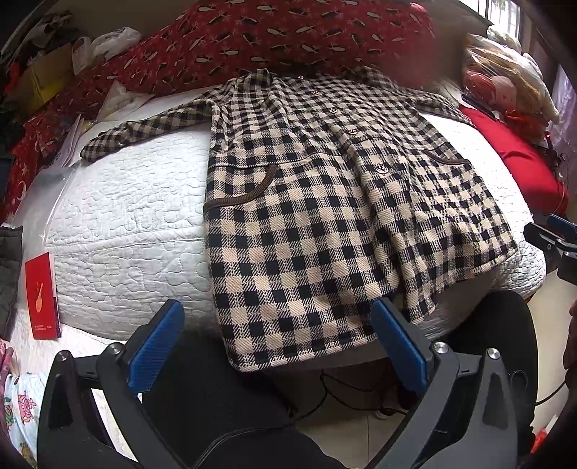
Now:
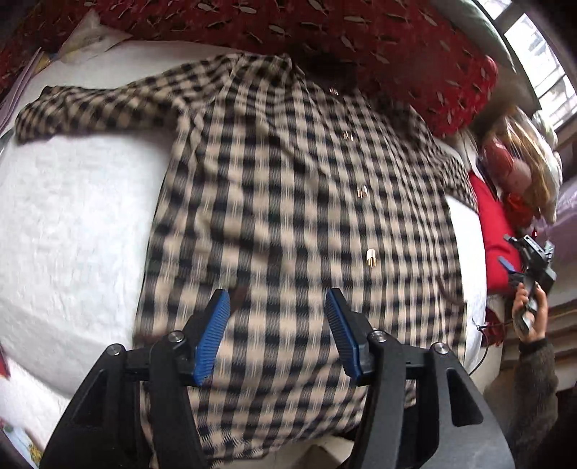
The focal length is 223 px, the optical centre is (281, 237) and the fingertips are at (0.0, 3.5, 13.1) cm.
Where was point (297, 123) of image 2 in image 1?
[280, 96]
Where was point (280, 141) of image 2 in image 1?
[276, 107]
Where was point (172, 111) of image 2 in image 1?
[207, 106]
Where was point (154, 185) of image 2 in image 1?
[205, 146]
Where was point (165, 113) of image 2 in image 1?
[202, 111]
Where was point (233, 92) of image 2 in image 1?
[240, 96]
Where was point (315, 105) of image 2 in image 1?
[288, 86]
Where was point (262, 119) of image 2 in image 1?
[260, 100]
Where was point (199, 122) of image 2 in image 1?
[224, 110]
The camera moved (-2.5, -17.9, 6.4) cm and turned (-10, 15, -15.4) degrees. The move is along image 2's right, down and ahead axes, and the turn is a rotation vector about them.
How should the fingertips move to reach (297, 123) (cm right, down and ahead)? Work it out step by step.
Match in image 1: (280, 96)
Lens distortion: too large to triangulate
Estimated depth ≈ 22.3 cm
Right of the camera ≈ 1.8 cm
Down from the camera ≈ -12.6 cm
From the fingertips = (right, down, depth) - fingertips = (1.8, -12.6, 22.3) - (0.0, 3.5, 13.1) = (1.8, -16.1, 9.2) cm
Between the fingers? no
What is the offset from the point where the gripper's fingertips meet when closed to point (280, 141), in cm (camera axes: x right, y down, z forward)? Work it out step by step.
Match in image 1: (276, 107)
Lens distortion: too large to triangulate
Estimated depth ≈ 20.4 cm
Right of the camera ≈ -0.1 cm
Down from the camera ≈ -9.4 cm
From the fingertips = (right, down, depth) - fingertips = (-0.1, -9.4, 20.4) - (0.0, 3.5, 13.1) = (-0.1, -12.9, 7.3) cm
Between the fingers? no
